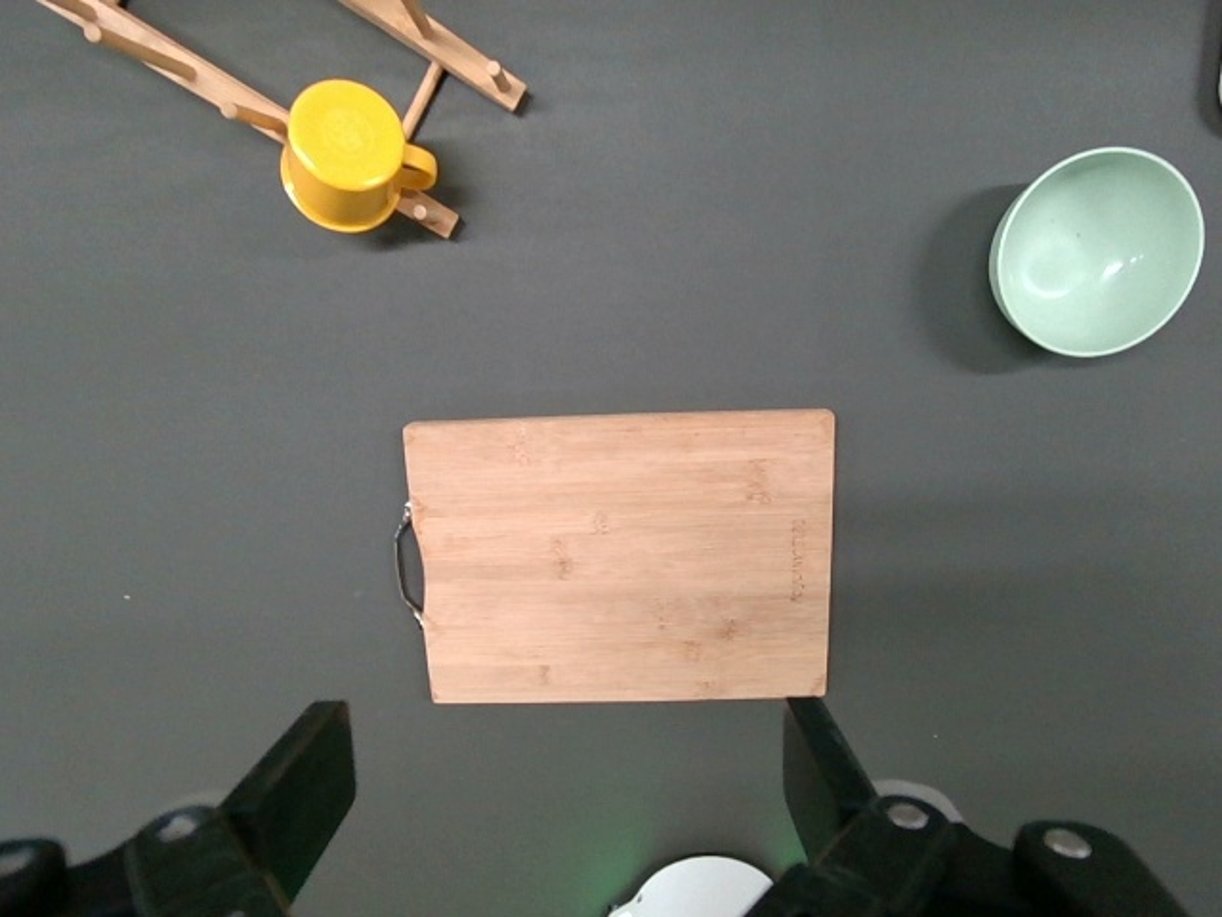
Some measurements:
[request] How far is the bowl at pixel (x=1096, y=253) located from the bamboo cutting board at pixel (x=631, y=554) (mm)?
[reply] Approximately 409 mm
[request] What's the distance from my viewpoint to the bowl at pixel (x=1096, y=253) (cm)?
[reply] Approximately 53.2 cm
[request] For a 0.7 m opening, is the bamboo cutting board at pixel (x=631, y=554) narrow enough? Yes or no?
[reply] Yes
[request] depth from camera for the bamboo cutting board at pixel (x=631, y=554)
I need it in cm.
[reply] Approximately 58.9 cm
